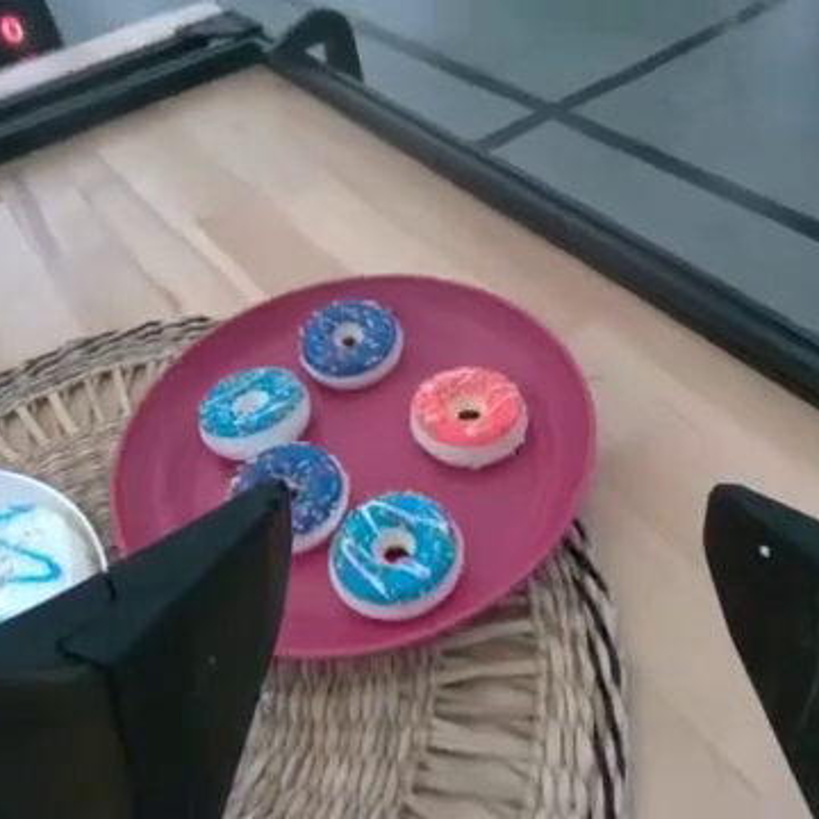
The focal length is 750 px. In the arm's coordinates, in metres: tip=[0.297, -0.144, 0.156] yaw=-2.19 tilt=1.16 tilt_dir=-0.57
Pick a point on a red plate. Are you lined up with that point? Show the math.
Red plate: pixel (358, 467)
Going straight down, the gripper lands: below the image
Offset right in the image ≈ -0.062 m
Offset up in the image ≈ 0.146 m
Image right, in the arm's axes = (cos(yaw), sin(yaw)) = (cos(-2.19), sin(-2.19)) = (-0.580, -0.814)
Image up, in the arm's axes = (-sin(yaw), cos(yaw)) = (0.814, -0.580)
Move = offset right × image right + offset up × image up = -0.062 × (-0.580, -0.814) + 0.146 × (0.814, -0.580) = (0.155, -0.034) m
New position = tip + move = (0.297, -0.144) + (0.155, -0.034) = (0.452, -0.178) m
Distance to move = √(0.155² + (-0.034)²) = 0.159 m
Lined up (within 0.02 m)? 0.159 ≥ 0.02, so no
